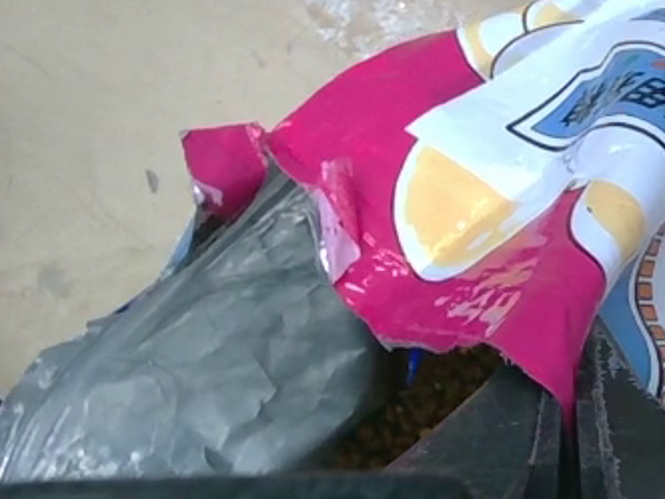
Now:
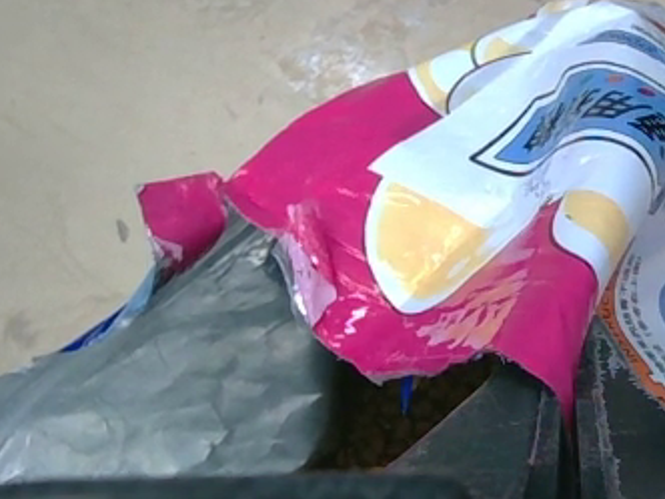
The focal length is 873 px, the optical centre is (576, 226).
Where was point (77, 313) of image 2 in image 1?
[111, 264]
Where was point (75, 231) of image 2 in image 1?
[104, 180]
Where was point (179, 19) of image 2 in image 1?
out of view
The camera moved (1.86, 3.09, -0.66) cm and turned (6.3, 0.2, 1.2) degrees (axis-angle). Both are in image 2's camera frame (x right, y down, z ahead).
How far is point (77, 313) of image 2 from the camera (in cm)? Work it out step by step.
Same point in image 1: (111, 264)
Lens distortion: small
Corrected for the turn = (111, 264) rotated by (-6.3, -0.2, -1.2) degrees = (104, 371)
Disparity in y = 371 - 313 = 58 px
Pixels from centre = 371 - 226 = 145 px
Depth = (focal length × move down - pixels from centre × move ahead) / disparity = (873 × 3.09 - 145 × (-0.66)) / 58 = (2697.57 - (-95.7)) / 58 = 2793.27 / 58 = 48.2 cm
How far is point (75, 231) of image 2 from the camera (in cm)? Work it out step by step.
Same point in image 1: (104, 180)
Lens distortion: small
Corrected for the turn = (104, 180) rotated by (-6.3, -0.2, -1.2) degrees = (100, 286)
Disparity in y = 286 - 231 = 55 px
Pixels from centre = 286 - 226 = 60 px
Depth = (focal length × move down - pixels from centre × move ahead) / disparity = (873 × 3.09 - 60 × (-0.66)) / 55 = (2697.57 - (-39.6)) / 55 = 2737.17 / 55 = 49.8 cm
